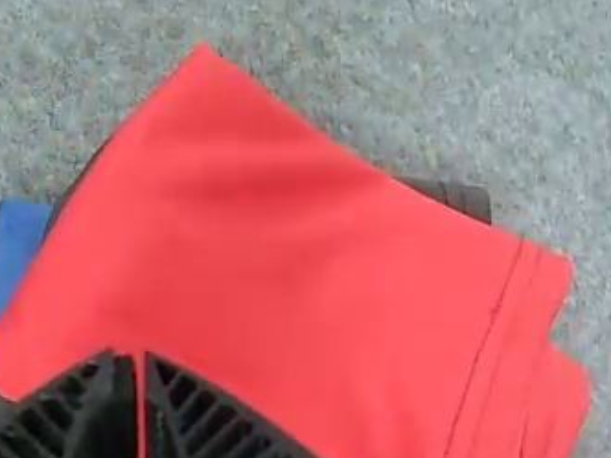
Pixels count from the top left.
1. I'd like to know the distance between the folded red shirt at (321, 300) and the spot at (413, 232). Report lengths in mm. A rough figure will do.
43 mm
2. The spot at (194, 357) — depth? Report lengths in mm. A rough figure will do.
246 mm
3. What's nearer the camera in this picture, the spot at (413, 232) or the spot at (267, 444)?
the spot at (267, 444)
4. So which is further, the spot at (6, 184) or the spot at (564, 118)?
the spot at (564, 118)
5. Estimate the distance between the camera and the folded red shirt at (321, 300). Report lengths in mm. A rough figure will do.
271 mm
